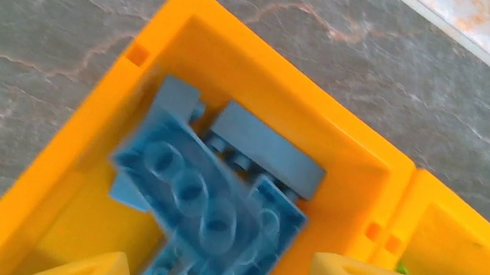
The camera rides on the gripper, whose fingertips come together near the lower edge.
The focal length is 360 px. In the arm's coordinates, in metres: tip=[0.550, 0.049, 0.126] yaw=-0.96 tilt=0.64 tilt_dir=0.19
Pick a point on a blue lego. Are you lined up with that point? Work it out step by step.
Blue lego: at (259, 149)
Where the gripper would land if it went straight down: (181, 238)
Gap right in the image ≈ 0.041 m
Gap up in the image ≈ 0.038 m
Image right, in the arm's axes = (cos(yaw), sin(yaw)) = (cos(-0.96), sin(-0.96)) = (0.574, -0.819)
Image up, in the arm's axes = (-sin(yaw), cos(yaw)) = (0.819, 0.574)
Move = gap right × image right + gap up × image up = 0.041 × (0.574, -0.819) + 0.038 × (0.819, 0.574) = (0.055, -0.012) m
Goal = tip + move = (0.550, 0.049) + (0.055, -0.012) = (0.605, 0.037) m
Length of the move = √(0.055² + (-0.012)²) = 0.056 m
Lined up (within 0.02 m)? 0.056 ≥ 0.02, so no
